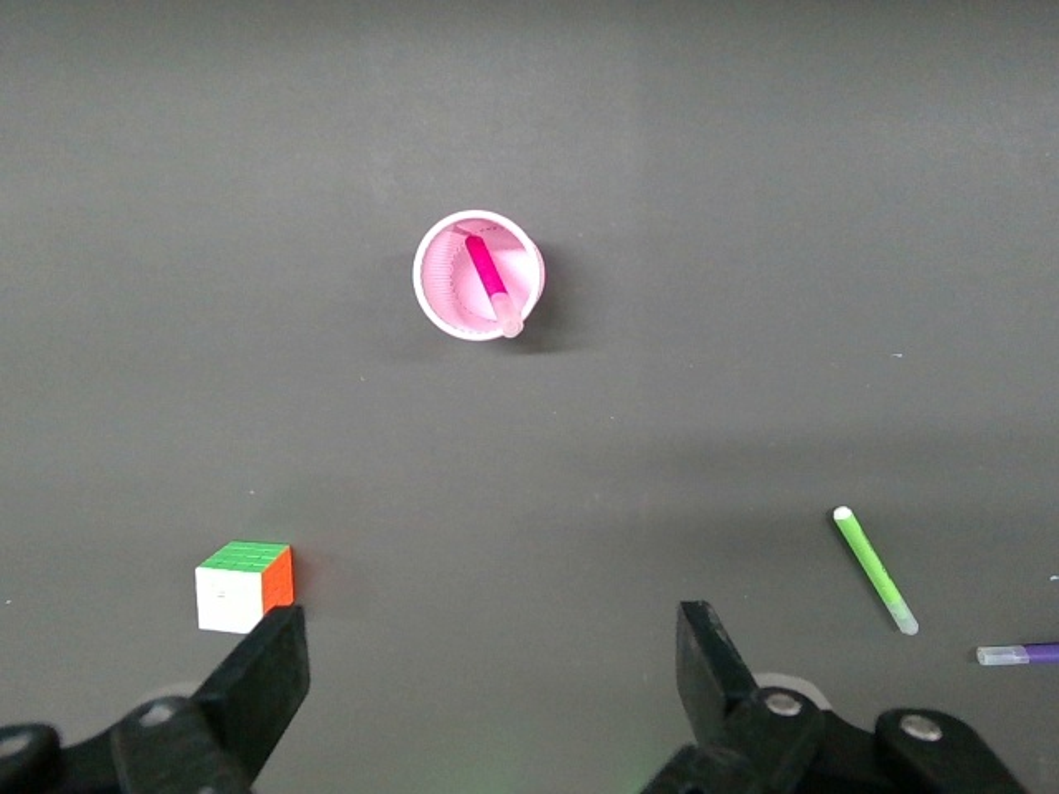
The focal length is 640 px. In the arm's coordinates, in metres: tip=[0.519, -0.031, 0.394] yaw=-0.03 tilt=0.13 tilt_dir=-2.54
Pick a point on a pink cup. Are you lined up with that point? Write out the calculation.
Pink cup: at (450, 290)
Going straight down, the gripper lands at: (570, 401)
Offset right in the image ≈ -0.095 m
Offset up in the image ≈ 0.095 m
Image right, in the arm's axes = (cos(yaw), sin(yaw)) = (cos(-0.03), sin(-0.03)) = (1.000, -0.030)
Image up, in the arm's axes = (-sin(yaw), cos(yaw)) = (0.030, 1.000)
Move = offset right * image right + offset up * image up = -0.095 * (1.000, -0.030) + 0.095 * (0.030, 1.000) = (-0.092, 0.098) m
New position = tip + move = (0.519, -0.031) + (-0.092, 0.098) = (0.427, 0.067) m
Length of the move = sqrt((-0.092)^2 + 0.098^2) = 0.134 m
Lined up (within 0.02 m)? 0.134 >= 0.02, so no
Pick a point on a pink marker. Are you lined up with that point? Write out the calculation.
Pink marker: at (508, 318)
Going straight down, the gripper lands at: (570, 401)
Offset right in the image ≈ -0.035 m
Offset up in the image ≈ 0.075 m
Image right, in the arm's axes = (cos(yaw), sin(yaw)) = (cos(-0.03), sin(-0.03)) = (1.000, -0.030)
Image up, in the arm's axes = (-sin(yaw), cos(yaw)) = (0.030, 1.000)
Move = offset right * image right + offset up * image up = -0.035 * (1.000, -0.030) + 0.075 * (0.030, 1.000) = (-0.033, 0.076) m
New position = tip + move = (0.519, -0.031) + (-0.033, 0.076) = (0.486, 0.045) m
Length of the move = sqrt((-0.033)^2 + 0.076^2) = 0.083 m
Lined up (within 0.02 m)? 0.083 >= 0.02, so no
